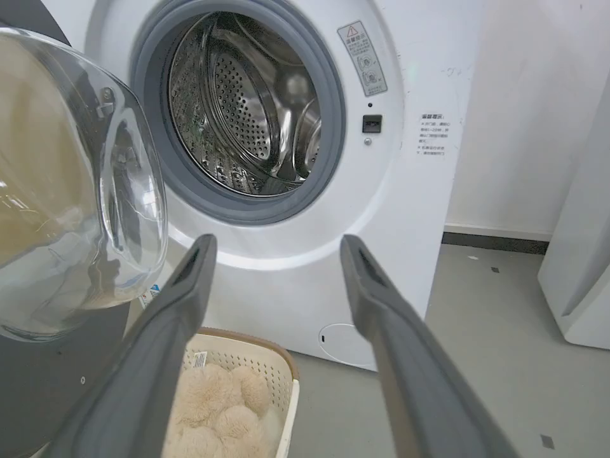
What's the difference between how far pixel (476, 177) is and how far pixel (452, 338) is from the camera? 0.173 m, approximately.
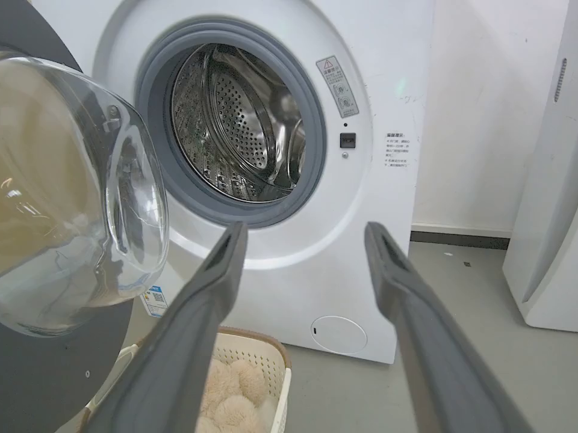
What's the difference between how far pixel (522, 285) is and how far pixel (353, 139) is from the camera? 0.255 m, approximately.
